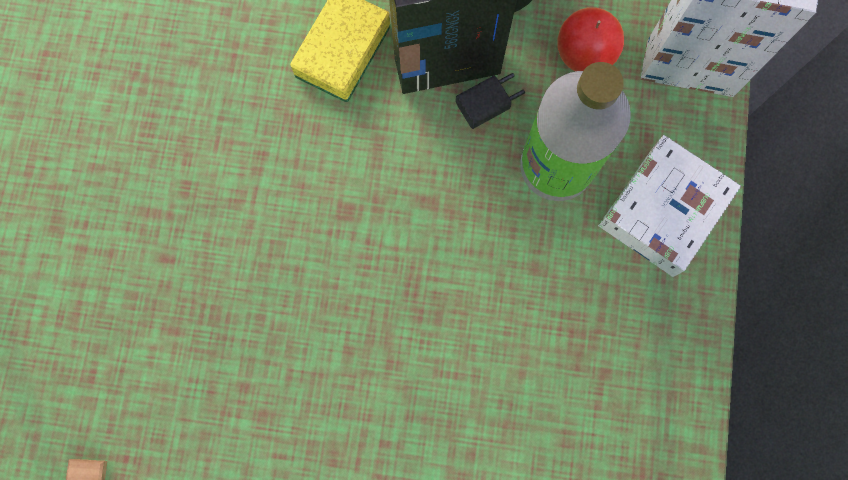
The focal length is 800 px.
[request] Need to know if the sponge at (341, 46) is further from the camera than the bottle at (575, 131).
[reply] yes
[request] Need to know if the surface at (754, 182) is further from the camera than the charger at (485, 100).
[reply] yes
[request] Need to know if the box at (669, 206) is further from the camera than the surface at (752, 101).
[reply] no
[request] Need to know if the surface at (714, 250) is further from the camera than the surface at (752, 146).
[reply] no
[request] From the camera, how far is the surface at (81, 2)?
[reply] 776 mm
